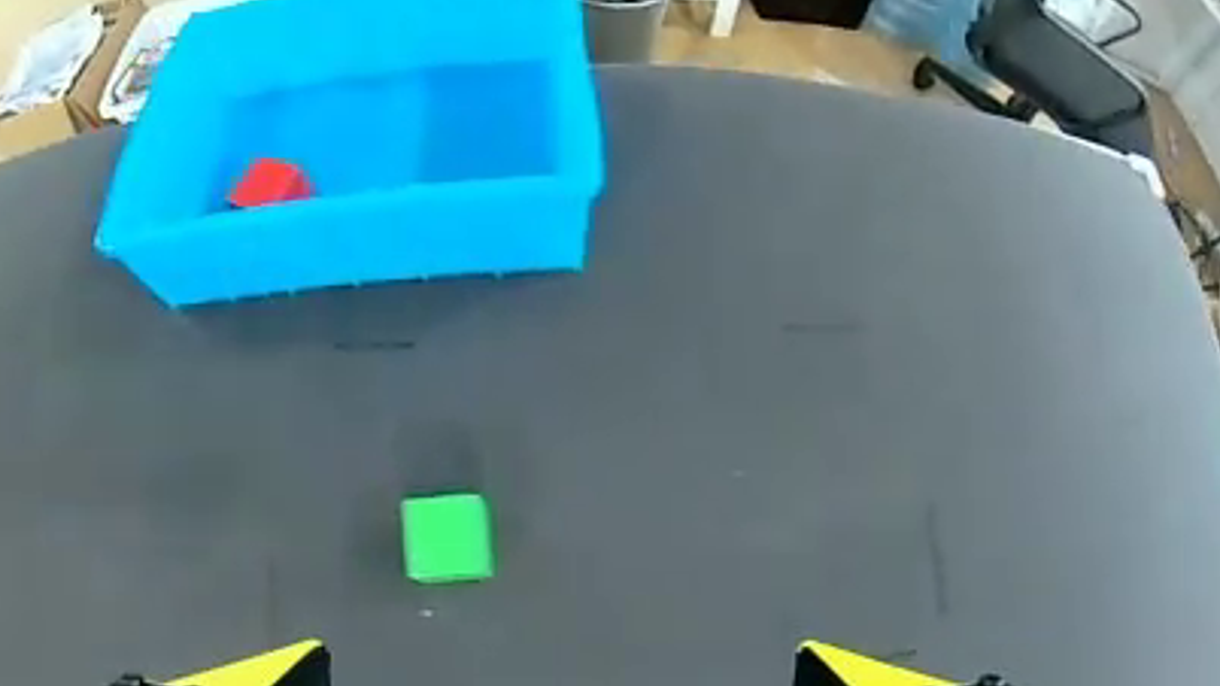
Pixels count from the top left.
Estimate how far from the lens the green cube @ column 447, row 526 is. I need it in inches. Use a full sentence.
The camera is separated from the green cube @ column 447, row 526 by 9.0 in.

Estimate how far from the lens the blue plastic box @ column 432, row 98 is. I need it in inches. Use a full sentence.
The camera is separated from the blue plastic box @ column 432, row 98 by 12.7 in.

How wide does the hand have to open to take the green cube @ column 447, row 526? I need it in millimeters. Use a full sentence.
A grasp on the green cube @ column 447, row 526 requires a jaw opening of about 32 mm.

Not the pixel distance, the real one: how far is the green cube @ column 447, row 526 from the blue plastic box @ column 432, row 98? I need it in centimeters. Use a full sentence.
The distance separating the green cube @ column 447, row 526 and the blue plastic box @ column 432, row 98 is roughly 24.6 cm.

